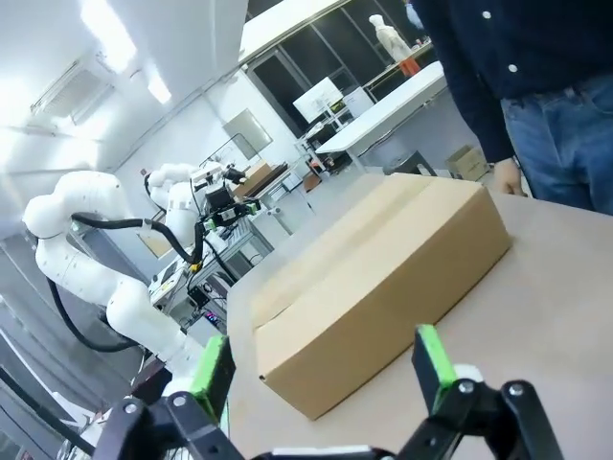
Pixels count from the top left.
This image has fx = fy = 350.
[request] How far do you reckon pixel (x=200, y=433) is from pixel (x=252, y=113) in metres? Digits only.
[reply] 5.52
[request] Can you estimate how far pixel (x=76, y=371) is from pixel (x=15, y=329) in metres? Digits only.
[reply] 0.78
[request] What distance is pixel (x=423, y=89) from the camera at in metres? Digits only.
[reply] 1.65
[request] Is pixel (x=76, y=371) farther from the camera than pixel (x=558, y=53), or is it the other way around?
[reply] pixel (x=76, y=371)
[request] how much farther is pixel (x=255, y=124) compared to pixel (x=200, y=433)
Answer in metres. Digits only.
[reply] 5.17
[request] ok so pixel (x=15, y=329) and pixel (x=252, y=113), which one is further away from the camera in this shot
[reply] pixel (x=252, y=113)
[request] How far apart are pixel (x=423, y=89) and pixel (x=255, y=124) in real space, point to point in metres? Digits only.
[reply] 4.02
